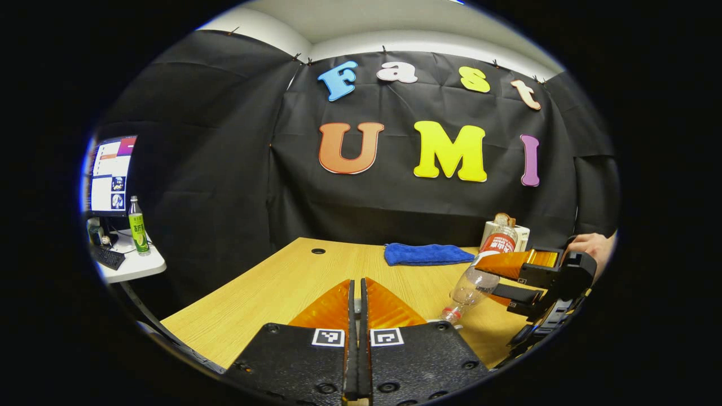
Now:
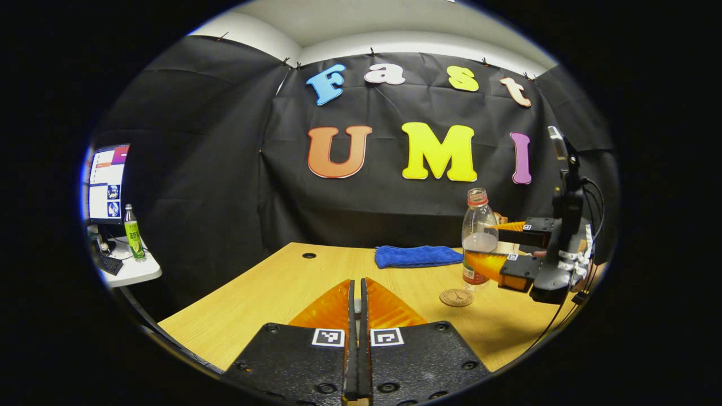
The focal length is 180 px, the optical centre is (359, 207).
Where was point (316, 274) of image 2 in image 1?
[326, 271]
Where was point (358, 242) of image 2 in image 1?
[367, 239]
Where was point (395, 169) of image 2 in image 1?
[406, 167]
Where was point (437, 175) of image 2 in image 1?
[448, 174]
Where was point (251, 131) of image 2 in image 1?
[262, 125]
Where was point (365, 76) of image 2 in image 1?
[378, 74]
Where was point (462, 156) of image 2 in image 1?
[473, 156]
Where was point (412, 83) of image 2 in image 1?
[424, 82]
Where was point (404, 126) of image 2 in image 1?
[416, 124]
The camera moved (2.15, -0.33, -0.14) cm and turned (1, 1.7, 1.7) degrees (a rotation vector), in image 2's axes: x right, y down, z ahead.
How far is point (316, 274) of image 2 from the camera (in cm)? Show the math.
Match in image 1: (326, 271)
Lens distortion: too large to triangulate
Depth by eye ≈ 46.5 cm
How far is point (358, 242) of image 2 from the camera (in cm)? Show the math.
Match in image 1: (367, 239)
Lens distortion: small
With the camera's turn undone = (367, 239) rotated by (-1, -1.7, -1.7) degrees = (363, 242)
Disparity in x = 363 − 358 = 5 px, too small to triangulate
Depth by eye ≈ 76.6 cm
